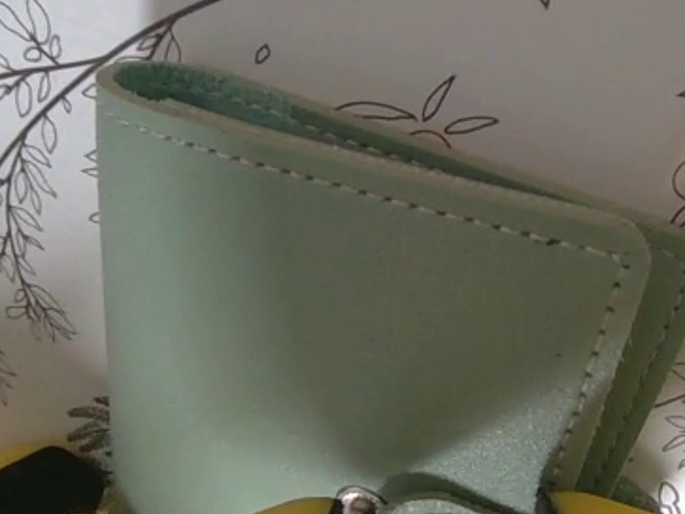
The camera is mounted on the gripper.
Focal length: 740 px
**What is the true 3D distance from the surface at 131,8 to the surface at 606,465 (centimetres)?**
About 9.1 cm.

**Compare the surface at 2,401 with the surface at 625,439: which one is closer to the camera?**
The surface at 625,439.

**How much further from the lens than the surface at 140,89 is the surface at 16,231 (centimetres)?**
About 3.3 cm.

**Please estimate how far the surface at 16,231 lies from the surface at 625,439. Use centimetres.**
About 10.7 cm.

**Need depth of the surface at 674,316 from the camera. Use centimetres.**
About 8.9 cm.

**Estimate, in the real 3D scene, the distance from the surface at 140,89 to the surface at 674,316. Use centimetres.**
About 7.6 cm.

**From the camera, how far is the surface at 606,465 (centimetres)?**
About 9.6 cm.

